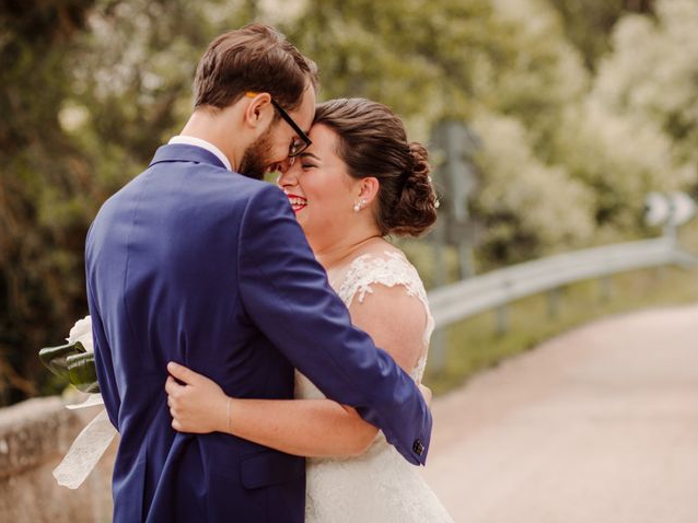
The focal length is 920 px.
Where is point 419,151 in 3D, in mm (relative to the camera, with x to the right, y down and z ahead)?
(221, -345, 2900)

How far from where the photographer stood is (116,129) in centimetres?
1053

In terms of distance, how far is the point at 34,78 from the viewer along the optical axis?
8953mm

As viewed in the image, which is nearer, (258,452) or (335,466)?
(258,452)

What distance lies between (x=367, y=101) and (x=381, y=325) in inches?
29.3

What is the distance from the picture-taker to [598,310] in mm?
14008

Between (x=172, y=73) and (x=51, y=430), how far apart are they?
6297 millimetres

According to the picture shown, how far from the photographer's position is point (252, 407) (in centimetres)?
216

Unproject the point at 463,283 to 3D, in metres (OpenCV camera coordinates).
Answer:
(1.28, 0.25, 10.33)

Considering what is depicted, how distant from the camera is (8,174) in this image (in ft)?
28.4

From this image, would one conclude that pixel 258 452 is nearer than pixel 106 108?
Yes

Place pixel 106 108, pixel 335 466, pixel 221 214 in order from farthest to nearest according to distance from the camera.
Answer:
pixel 106 108, pixel 335 466, pixel 221 214

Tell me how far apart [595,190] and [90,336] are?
62.2 ft

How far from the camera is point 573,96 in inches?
889

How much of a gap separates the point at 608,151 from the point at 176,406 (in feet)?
65.0

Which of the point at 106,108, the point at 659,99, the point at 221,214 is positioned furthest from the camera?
the point at 659,99

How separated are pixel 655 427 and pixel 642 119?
66.9 ft

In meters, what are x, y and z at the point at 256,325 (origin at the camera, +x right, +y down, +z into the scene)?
(-0.21, 0.14, 2.09)

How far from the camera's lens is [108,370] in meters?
2.40

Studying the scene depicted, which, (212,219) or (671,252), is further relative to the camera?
(671,252)

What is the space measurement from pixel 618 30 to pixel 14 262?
77.4ft

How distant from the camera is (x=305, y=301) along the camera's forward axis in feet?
6.68

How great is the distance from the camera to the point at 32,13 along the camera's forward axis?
917cm
